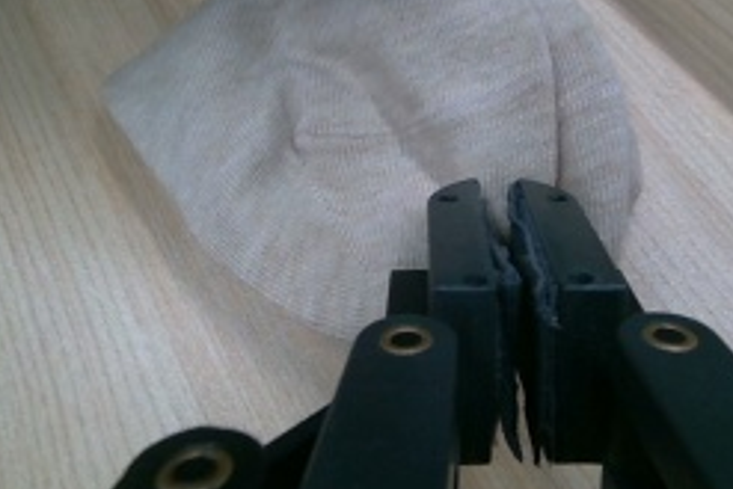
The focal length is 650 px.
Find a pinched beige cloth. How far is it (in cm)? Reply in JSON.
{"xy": [366, 78], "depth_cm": 10.7}
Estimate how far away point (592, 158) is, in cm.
10.2
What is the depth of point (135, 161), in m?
0.137
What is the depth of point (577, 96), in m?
0.102
